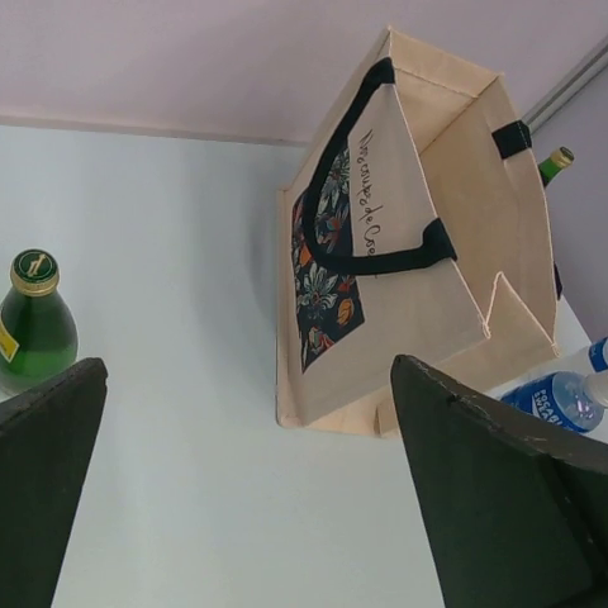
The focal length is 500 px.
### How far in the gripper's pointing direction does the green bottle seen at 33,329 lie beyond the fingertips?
About 124 millimetres.

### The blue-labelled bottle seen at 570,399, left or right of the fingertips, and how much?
Right: 301 millimetres.

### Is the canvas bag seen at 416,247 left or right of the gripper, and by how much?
Right: 123 millimetres.

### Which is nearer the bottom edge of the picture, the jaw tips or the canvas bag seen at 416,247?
The jaw tips.

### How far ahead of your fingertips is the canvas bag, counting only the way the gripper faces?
About 184 millimetres.

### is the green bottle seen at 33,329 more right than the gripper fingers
No.

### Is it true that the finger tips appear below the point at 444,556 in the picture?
No.

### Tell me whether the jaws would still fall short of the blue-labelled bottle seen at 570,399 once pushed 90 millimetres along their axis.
Yes.

